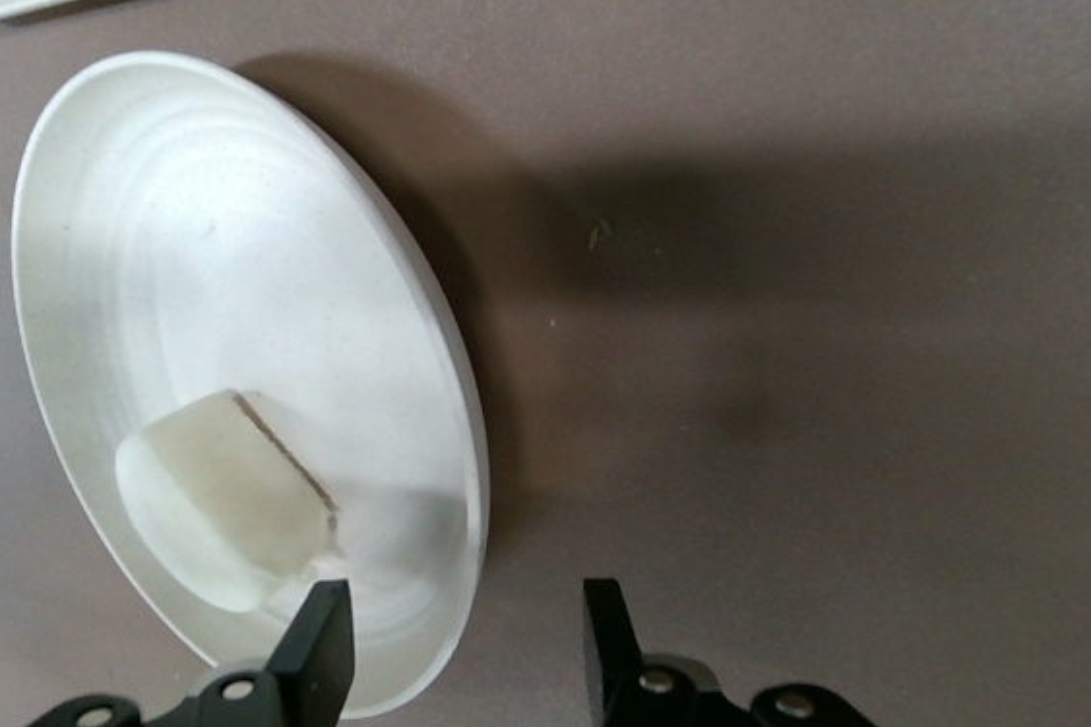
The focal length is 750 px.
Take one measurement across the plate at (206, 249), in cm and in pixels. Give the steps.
Actual span ≈ 18.3 cm
Opposite edges: (95, 64), (412, 697)
Apparent span = √((412 - 95)² + (697 - 64)²) = 708 px
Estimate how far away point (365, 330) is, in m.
0.206
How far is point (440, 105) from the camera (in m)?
0.176
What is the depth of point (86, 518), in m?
0.348
